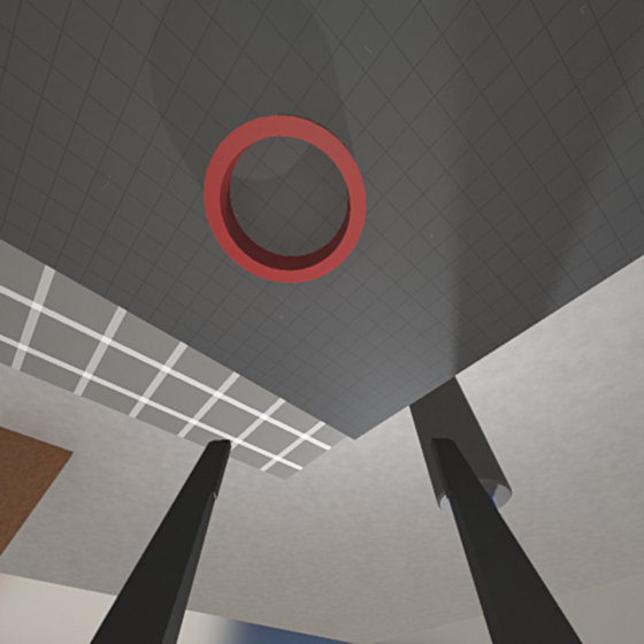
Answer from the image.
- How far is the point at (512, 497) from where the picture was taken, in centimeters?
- 206.5cm
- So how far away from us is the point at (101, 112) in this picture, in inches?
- 6.9in
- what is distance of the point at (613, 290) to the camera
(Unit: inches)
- 46.3in
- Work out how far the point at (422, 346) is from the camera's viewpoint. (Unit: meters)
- 0.272m
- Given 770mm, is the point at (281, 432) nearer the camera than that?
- yes
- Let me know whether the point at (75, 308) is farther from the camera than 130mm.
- yes
